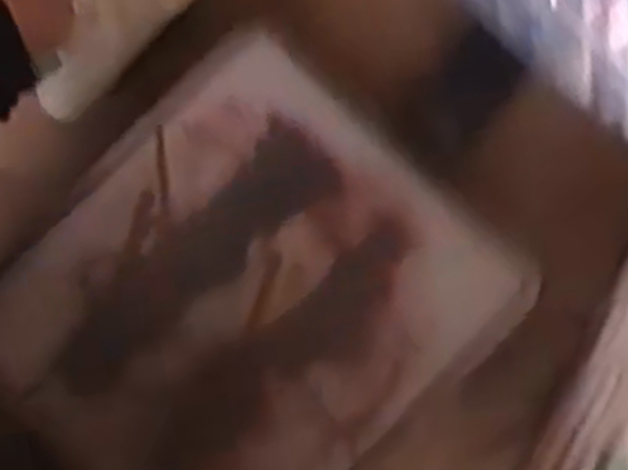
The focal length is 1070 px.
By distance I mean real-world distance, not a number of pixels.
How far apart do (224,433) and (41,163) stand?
314mm

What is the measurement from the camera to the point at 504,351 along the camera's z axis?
30.08 inches

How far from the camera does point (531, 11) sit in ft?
1.89

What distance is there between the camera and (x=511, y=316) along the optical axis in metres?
0.76

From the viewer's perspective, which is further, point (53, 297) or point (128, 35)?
point (128, 35)

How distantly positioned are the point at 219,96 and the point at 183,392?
21.4 cm

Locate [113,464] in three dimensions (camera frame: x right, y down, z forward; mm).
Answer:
(-133, 153, 700)

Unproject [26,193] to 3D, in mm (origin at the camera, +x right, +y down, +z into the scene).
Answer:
(-241, -35, 887)

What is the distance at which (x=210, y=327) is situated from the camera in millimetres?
741

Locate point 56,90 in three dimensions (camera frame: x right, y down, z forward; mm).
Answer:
(-197, -111, 815)

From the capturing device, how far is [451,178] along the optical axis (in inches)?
31.99

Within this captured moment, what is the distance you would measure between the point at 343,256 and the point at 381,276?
3.0cm

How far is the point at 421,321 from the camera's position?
74.9 cm

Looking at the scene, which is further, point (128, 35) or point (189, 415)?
point (128, 35)

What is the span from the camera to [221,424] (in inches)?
28.50

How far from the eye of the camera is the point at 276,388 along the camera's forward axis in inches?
28.94

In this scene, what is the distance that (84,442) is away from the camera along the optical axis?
704mm

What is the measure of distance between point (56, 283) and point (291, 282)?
6.48 inches

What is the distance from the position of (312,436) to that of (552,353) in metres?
0.18

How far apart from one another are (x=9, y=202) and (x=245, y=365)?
27.3 centimetres
